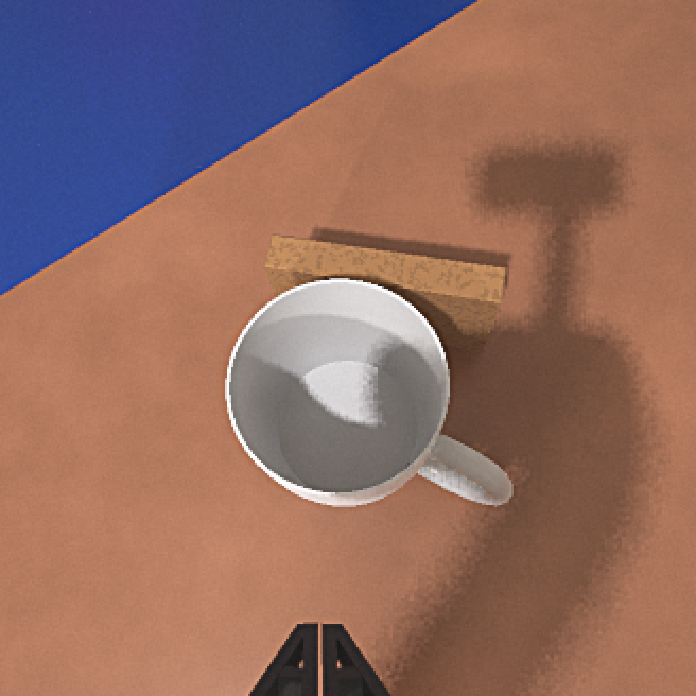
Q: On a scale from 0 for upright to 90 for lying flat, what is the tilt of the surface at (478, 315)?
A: Around 0°
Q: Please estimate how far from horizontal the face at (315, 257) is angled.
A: Around 0°
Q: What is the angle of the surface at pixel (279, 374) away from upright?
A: Around 8°
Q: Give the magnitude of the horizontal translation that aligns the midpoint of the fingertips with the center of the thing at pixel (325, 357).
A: Around 77 mm
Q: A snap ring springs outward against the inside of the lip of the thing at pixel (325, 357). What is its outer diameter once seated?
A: Around 78 mm
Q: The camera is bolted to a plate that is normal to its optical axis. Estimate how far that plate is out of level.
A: Around 18°
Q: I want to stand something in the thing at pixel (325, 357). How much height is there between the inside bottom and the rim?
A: Around 80 mm
